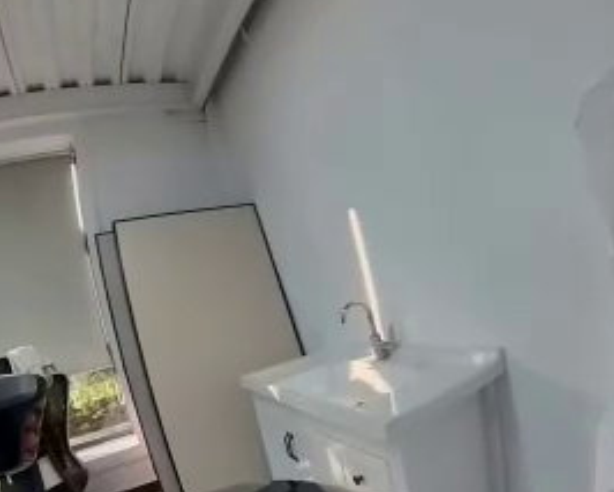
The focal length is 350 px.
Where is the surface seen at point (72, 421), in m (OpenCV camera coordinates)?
(-1.724, 1.222, 2.036)

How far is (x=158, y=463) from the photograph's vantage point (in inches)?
71.57

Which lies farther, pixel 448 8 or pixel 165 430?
pixel 165 430

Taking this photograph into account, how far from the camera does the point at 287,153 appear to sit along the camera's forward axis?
192.3 centimetres

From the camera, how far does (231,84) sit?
7.898 ft

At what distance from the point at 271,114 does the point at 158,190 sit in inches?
41.59

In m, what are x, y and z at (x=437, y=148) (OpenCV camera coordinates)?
(0.424, -0.326, 1.118)

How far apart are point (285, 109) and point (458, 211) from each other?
1177 millimetres

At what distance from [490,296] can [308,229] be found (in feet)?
3.44

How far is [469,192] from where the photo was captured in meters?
1.03

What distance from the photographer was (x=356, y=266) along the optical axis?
5.074 ft

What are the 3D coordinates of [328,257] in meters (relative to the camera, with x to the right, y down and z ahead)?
(0.107, 0.055, 1.721)

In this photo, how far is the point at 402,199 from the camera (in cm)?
128.0

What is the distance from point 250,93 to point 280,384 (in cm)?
179.3

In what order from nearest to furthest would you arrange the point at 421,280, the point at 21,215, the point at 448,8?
the point at 448,8 → the point at 421,280 → the point at 21,215

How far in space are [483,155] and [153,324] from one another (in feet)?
5.67

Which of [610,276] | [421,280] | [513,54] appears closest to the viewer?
[610,276]

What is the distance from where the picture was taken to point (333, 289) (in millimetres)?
1724

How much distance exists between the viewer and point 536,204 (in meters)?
0.85

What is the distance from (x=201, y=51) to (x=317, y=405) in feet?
8.27

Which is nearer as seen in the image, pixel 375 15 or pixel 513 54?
pixel 513 54

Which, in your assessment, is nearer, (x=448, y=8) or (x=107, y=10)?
(x=448, y=8)

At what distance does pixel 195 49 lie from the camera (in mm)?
2397
